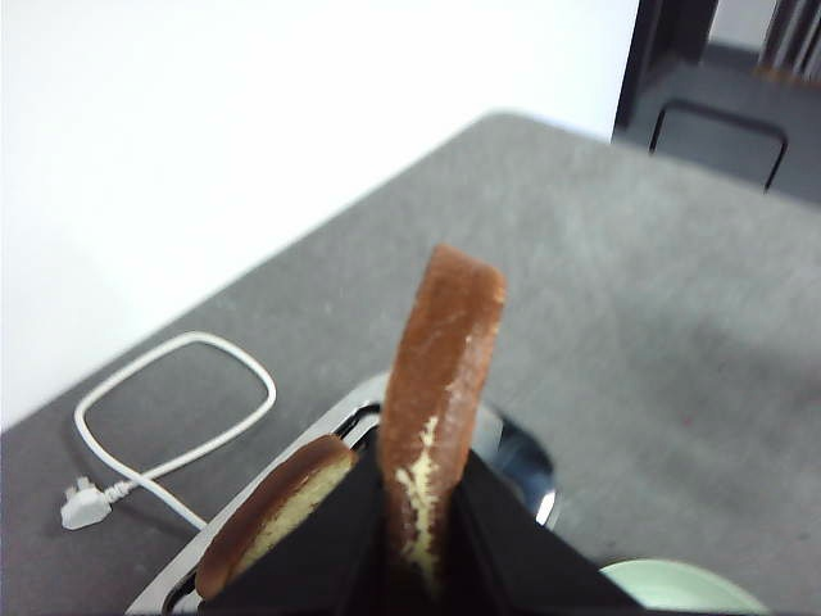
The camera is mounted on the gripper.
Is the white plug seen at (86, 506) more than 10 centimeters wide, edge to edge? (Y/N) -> N
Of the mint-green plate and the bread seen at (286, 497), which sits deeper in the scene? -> the mint-green plate
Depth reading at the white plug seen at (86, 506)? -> ~50.5 centimeters
